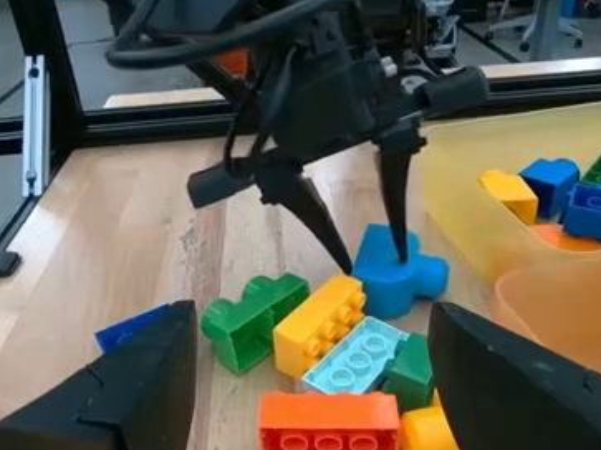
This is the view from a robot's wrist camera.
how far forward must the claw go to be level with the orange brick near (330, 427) Around 96 mm to go.
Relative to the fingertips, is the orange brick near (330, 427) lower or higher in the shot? The orange brick near (330, 427) is lower in the shot.
